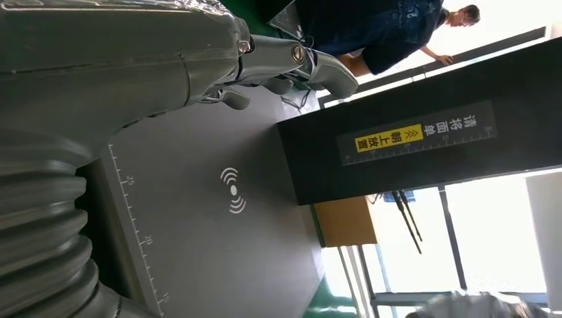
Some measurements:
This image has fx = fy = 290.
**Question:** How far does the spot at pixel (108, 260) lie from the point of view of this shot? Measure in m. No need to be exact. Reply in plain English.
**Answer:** Looks like 0.20 meters.

